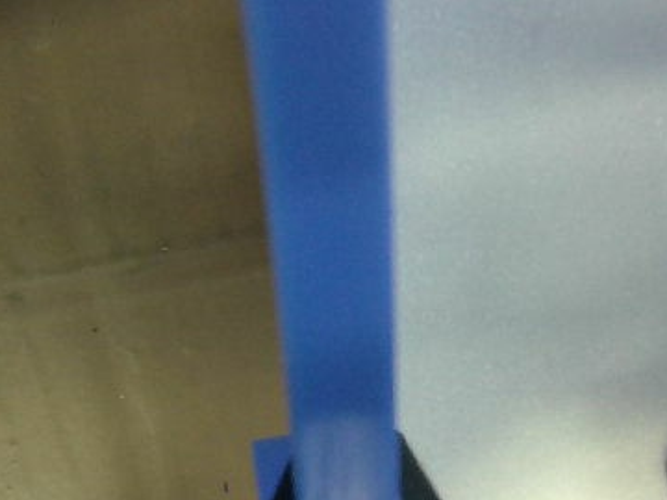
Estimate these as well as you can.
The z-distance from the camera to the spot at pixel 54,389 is 34.4 centimeters.
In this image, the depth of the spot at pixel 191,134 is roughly 30.3 centimeters.
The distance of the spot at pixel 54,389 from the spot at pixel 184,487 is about 8.1 centimeters.
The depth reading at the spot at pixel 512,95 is 31.9 centimeters.
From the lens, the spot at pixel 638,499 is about 46.1 centimeters away.
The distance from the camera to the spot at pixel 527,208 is 34.6 centimeters.
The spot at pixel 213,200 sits 31.9 centimeters from the camera.
